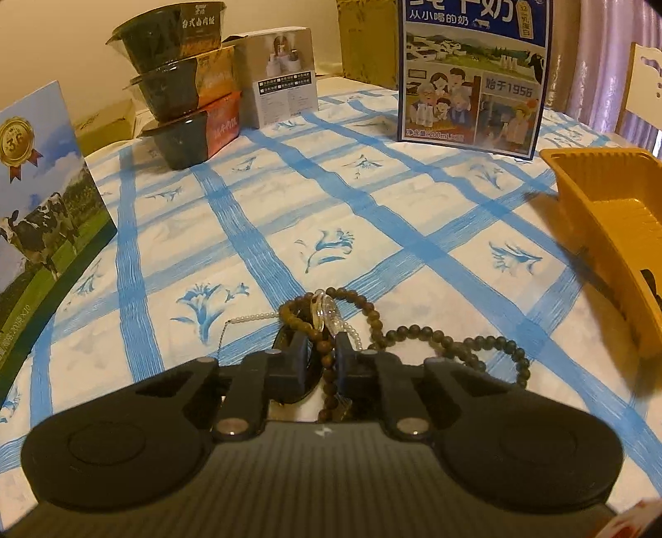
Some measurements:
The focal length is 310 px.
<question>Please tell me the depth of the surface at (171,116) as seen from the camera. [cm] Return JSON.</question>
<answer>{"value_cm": 38.6}</answer>
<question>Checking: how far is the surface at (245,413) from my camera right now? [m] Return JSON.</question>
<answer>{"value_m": 0.065}</answer>
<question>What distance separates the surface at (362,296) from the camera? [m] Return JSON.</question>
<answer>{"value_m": 0.213}</answer>
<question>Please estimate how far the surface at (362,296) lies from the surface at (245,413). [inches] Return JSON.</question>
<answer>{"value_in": 6.1}</answer>
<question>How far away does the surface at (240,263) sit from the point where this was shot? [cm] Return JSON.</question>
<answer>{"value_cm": 25.4}</answer>
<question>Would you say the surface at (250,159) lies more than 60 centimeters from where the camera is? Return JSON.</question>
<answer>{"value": false}</answer>
